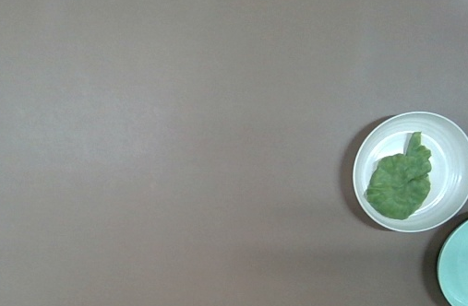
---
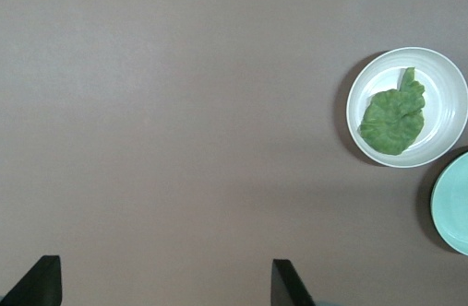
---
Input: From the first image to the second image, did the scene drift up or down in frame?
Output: up
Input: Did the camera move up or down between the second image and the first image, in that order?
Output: up
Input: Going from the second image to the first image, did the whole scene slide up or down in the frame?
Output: down
